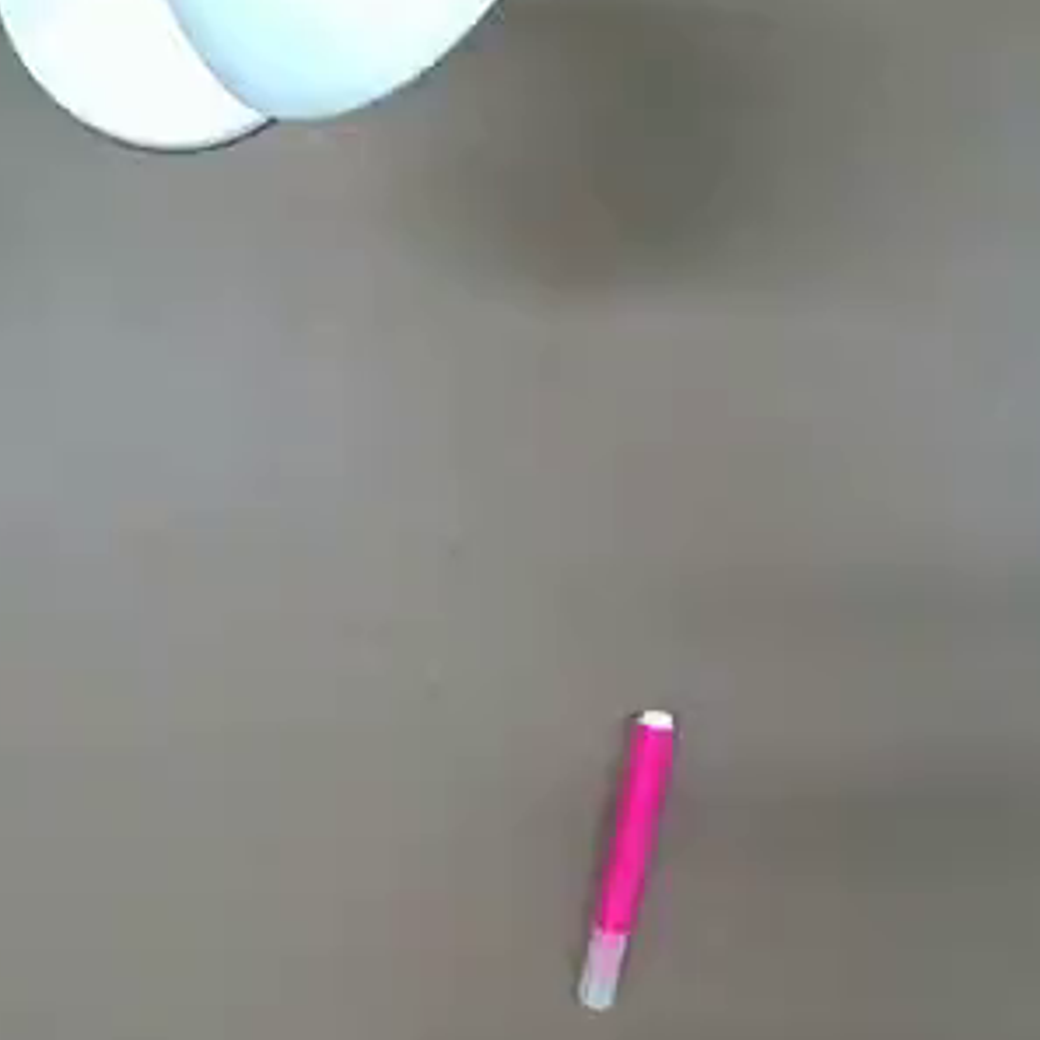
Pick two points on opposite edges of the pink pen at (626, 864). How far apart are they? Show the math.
Real size ≈ 13.4 cm
Edges: (597, 1011), (657, 713)
Apparent size = √((657 − 597)² + (1011 − 713)²) = 304 px
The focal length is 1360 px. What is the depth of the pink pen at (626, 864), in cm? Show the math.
Depth = focal length × real size / apparent size = 1360 × 13.4 / 304 = 59.9 cm
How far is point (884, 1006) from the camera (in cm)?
60.2
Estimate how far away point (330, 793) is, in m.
0.588
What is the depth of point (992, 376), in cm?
56.6
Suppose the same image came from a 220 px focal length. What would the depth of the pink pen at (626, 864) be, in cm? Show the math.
Depth = focal length × real size / apparent size = 220 × 13.4 / 304 = 9.7 cm
